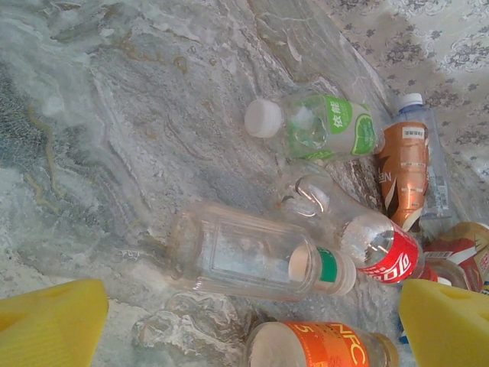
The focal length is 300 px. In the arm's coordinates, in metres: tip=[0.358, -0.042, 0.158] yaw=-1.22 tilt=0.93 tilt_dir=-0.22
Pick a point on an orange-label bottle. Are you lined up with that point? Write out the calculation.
Orange-label bottle: at (330, 344)
Where the gripper would land if lowered vertically: (131, 283)
Error right in the picture ≈ 0.135 m
Error up in the picture ≈ -0.044 m
Picture right, in the arm's axes = (cos(yaw), sin(yaw)) = (cos(-1.22), sin(-1.22)) = (0.344, -0.939)
Picture up, in the arm's axes = (-sin(yaw), cos(yaw)) = (0.939, 0.344)
Move = error right × picture right + error up × picture up = 0.135 × (0.344, -0.939) + (-0.044) × (0.939, 0.344) = (0.005, -0.142) m
New position = tip + move = (0.358, -0.042) + (0.005, -0.142) = (0.363, -0.184) m
Distance to move = √(0.005² + (-0.142)²) = 0.142 m
Lined up (within 0.02 m)? 0.142 ≥ 0.02, so no
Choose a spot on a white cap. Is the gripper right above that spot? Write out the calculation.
White cap: at (263, 118)
Where the gripper would land if lowered vertically: (131, 283)
Error right in the picture ≈ 0.081 m
Error up in the picture ≈ 0.130 m
Picture right, in the arm's axes = (cos(yaw), sin(yaw)) = (cos(-1.22), sin(-1.22)) = (0.344, -0.939)
Picture up, in the arm's axes = (-sin(yaw), cos(yaw)) = (0.939, 0.344)
Move = error right × picture right + error up × picture up = 0.081 × (0.344, -0.939) + 0.130 × (0.939, 0.344) = (0.150, -0.031) m
New position = tip + move = (0.358, -0.042) + (0.150, -0.031) = (0.508, -0.073) m
Distance to move = √(0.150² + (-0.031)²) = 0.153 m
Lined up (within 0.02 m)? 0.153 ≥ 0.02, so no
